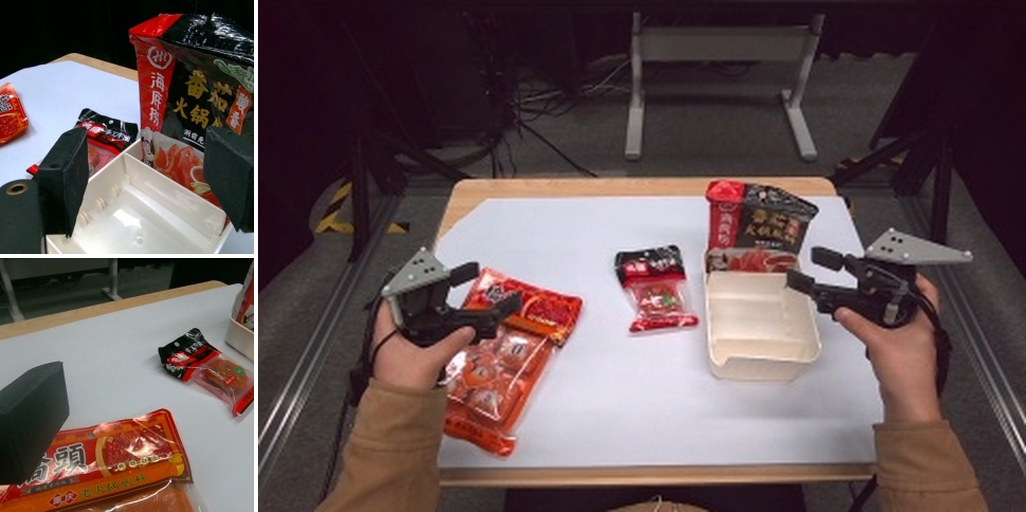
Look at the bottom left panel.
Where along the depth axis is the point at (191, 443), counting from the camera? 25.5 cm from the camera.
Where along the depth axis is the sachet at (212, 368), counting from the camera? 31.7 cm from the camera.
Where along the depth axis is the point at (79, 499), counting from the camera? 19.8 cm from the camera.
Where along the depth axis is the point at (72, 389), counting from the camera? 30.8 cm from the camera.
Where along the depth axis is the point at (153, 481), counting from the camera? 20.9 cm from the camera.
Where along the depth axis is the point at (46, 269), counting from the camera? 164.1 cm from the camera.
